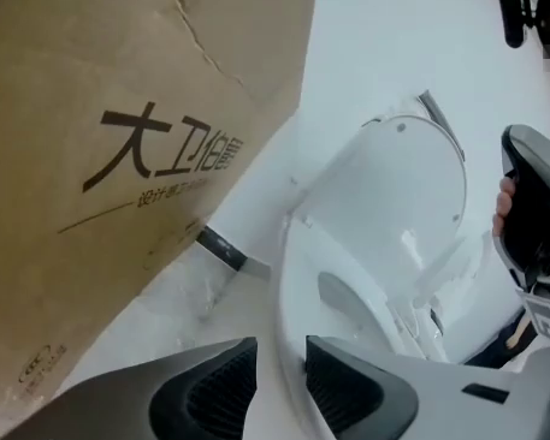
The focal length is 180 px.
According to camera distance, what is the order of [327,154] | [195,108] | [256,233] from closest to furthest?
[195,108], [327,154], [256,233]

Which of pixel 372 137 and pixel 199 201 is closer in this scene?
pixel 372 137

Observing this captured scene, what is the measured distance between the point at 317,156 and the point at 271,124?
218mm

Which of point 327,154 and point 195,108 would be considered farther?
point 327,154

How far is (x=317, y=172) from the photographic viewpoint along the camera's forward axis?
0.625 metres

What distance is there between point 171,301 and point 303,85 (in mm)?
783

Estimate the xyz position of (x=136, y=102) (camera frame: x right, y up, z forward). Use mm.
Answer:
(-89, 79, 94)

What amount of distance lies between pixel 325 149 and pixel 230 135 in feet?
1.329

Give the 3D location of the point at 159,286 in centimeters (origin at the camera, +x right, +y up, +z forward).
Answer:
(-33.5, -18.3, 45.1)

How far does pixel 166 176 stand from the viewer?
0.660 ft

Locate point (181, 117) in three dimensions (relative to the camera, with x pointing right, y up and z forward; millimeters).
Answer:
(-85, 96, 150)

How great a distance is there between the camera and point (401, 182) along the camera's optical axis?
0.337 m

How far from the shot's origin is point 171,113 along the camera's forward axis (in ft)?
0.439

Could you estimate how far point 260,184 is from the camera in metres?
0.655

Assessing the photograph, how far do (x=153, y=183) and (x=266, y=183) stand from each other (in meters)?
0.487

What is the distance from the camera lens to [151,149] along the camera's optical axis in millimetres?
143

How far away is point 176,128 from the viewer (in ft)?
0.508

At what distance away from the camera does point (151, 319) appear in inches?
14.29

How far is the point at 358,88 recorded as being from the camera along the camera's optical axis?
528 mm

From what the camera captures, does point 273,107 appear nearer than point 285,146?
Yes

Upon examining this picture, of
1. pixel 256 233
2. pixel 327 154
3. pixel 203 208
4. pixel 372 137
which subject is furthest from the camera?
pixel 256 233

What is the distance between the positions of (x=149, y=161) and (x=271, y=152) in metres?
0.509

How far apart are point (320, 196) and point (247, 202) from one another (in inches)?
15.01
